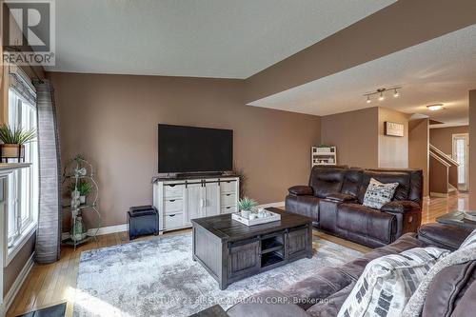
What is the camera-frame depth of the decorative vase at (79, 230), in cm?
334.8
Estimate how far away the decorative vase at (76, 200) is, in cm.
334.0
